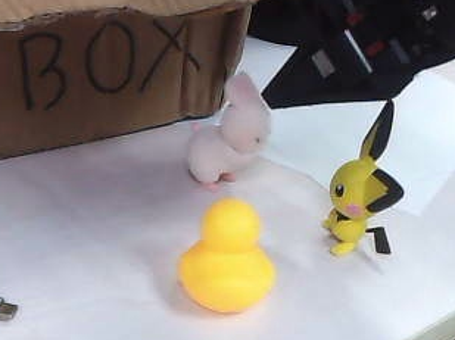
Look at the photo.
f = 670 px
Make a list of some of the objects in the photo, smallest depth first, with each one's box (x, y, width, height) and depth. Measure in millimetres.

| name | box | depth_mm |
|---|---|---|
| yellow rubber duck | [178, 199, 97, 115] | 296 |
| yellow Pichu figurine | [322, 100, 81, 156] | 330 |
| white rabbit figurine | [187, 72, 84, 118] | 378 |

